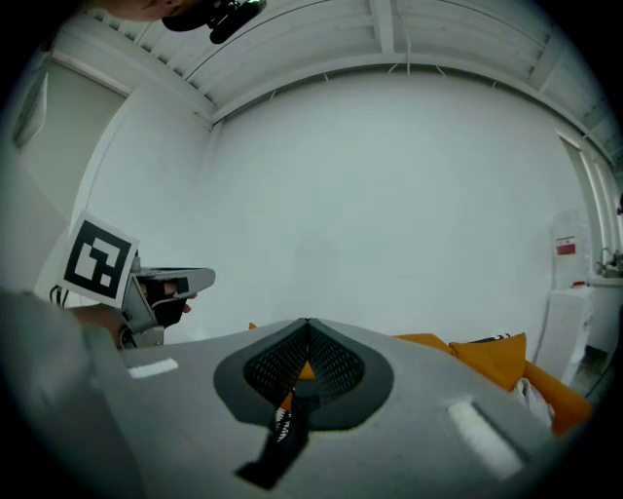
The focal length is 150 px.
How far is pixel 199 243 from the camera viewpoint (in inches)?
44.73

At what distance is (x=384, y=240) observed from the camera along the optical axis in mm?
662

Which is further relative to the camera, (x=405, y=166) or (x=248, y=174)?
(x=248, y=174)

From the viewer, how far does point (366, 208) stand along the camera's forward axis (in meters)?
0.707

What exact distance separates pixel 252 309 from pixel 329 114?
1.454 metres

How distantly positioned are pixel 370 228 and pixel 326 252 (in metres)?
0.253

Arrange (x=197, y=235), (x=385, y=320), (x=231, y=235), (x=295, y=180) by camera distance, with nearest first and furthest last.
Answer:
(x=385, y=320), (x=295, y=180), (x=231, y=235), (x=197, y=235)

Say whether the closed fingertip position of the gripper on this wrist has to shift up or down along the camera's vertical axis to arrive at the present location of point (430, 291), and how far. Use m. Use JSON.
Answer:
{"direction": "down", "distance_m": 0.154}

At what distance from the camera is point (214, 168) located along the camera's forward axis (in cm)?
119.8

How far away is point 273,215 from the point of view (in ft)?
2.925

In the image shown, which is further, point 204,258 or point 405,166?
point 204,258

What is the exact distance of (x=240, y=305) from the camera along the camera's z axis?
2.989 feet

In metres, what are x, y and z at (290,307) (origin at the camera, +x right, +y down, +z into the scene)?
(-0.110, 0.337, 0.790)

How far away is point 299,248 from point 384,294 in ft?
1.642

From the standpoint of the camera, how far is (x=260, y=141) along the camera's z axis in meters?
1.028

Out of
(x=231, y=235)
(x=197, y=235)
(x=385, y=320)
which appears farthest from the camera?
(x=197, y=235)

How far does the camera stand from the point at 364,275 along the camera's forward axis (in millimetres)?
678

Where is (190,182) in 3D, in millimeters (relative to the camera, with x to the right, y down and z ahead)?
(-1170, -634, 1133)

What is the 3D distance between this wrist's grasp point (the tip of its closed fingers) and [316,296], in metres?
0.673

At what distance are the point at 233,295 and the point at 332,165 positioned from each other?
1077 mm

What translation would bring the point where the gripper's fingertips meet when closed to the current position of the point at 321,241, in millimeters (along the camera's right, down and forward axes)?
(68, -87, 664)

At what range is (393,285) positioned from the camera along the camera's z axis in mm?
624

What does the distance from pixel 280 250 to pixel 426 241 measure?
30.34 inches

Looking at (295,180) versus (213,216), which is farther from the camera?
(213,216)

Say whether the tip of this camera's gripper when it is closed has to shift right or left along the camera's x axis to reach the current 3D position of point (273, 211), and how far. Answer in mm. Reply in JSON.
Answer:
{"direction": "left", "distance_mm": 227}

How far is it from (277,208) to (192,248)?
97.0 cm

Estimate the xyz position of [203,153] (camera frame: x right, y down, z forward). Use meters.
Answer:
(-1.161, -1.030, 1.238)
